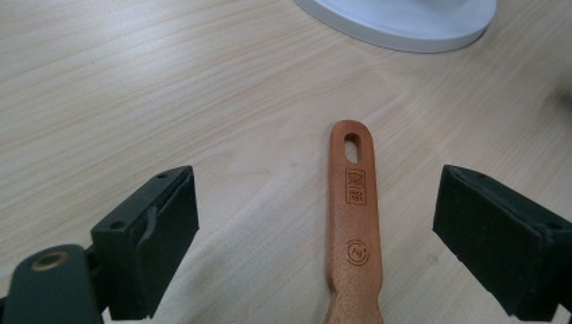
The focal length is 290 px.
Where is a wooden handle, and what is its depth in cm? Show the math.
Position in the image: (354, 266)
Opposite edges: (329, 222), (378, 222)
Size in the image = 378 - 329 = 49 px
Physical size ≈ 2.4 cm
Distance from the camera = focal length · physical size / size in the image = 290 · 2.4 / 49 = 14.2 cm
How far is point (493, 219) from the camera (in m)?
0.071
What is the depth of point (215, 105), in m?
0.174
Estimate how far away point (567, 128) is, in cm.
21.0
